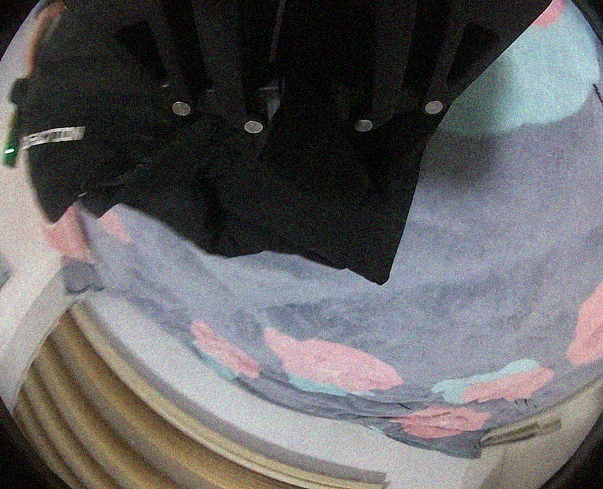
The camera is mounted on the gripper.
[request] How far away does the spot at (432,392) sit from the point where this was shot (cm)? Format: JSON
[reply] {"estimate_cm": 30.0}
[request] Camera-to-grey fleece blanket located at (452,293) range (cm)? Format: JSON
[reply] {"estimate_cm": 16.3}
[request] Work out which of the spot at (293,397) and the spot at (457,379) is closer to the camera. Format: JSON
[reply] {"estimate": "spot at (457,379)"}
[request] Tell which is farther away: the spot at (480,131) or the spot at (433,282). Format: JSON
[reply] {"estimate": "spot at (433,282)"}
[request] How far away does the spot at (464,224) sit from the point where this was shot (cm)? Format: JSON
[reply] {"estimate_cm": 12.7}
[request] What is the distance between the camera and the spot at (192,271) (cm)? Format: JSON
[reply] {"estimate_cm": 32.5}
